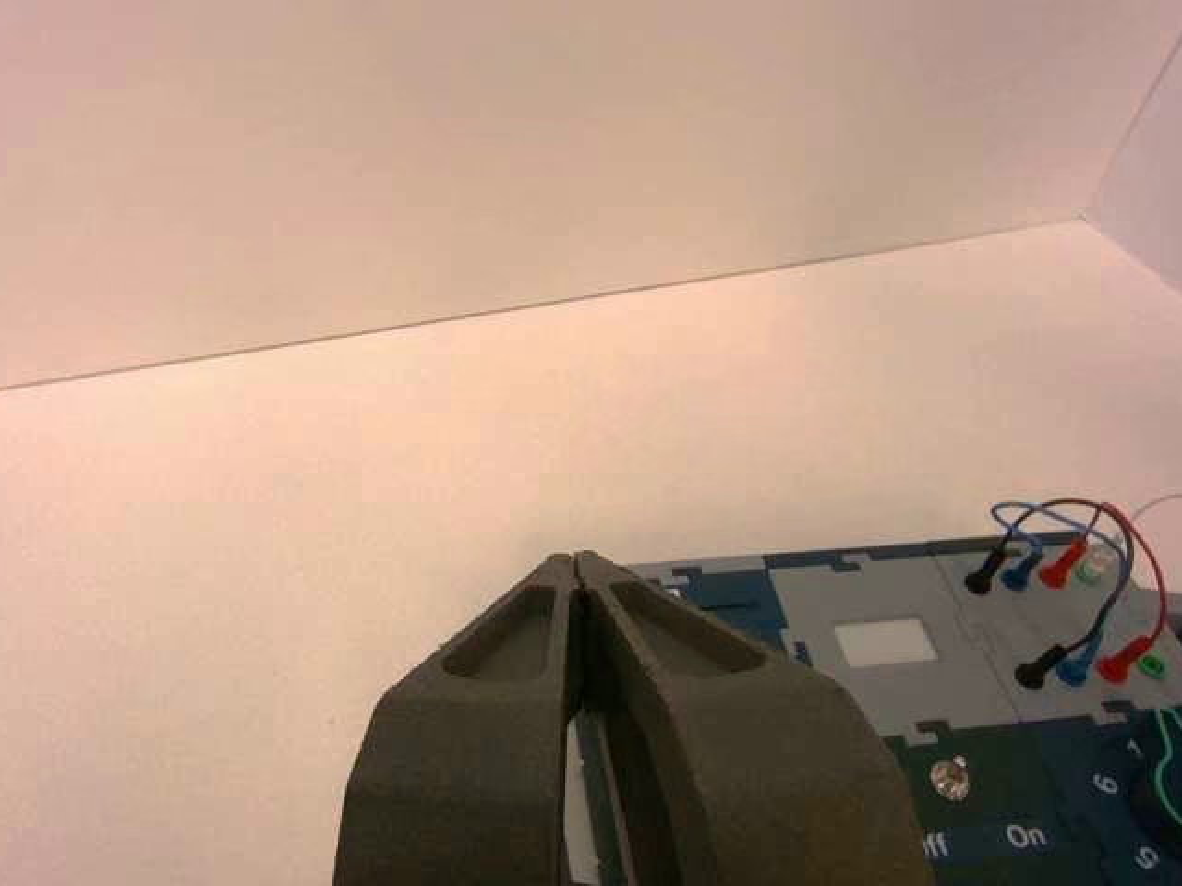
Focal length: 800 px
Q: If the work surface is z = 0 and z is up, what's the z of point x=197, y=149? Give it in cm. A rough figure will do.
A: 18
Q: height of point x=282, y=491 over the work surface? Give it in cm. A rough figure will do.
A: 0
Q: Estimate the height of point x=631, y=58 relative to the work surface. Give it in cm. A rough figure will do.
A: 21
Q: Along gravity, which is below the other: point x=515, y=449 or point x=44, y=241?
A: point x=515, y=449
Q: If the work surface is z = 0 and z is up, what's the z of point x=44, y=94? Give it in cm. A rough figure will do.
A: 22
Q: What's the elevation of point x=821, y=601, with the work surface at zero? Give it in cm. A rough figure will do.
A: 9
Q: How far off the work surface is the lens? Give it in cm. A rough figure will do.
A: 46
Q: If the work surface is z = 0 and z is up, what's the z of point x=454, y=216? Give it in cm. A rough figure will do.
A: 10
